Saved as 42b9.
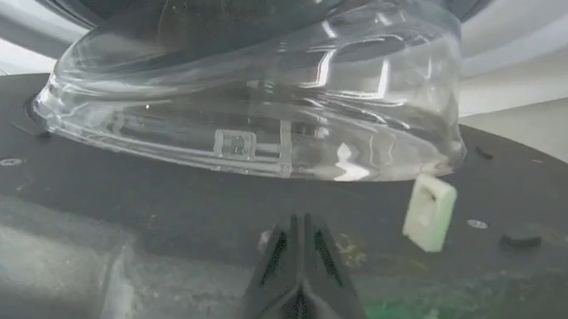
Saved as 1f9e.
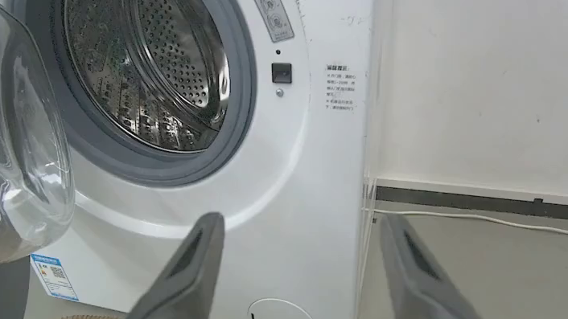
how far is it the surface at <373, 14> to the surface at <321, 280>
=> 344 mm
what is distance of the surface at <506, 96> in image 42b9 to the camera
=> 528 mm
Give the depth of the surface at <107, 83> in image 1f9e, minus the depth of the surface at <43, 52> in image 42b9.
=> 245 mm
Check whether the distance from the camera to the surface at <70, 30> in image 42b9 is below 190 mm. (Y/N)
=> N
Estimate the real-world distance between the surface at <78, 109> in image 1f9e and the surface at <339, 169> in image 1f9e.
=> 406 mm
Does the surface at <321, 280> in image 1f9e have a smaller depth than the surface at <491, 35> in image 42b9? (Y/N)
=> N
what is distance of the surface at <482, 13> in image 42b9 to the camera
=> 322 mm
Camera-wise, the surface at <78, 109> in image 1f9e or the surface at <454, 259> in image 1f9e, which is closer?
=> The surface at <78, 109> in image 1f9e
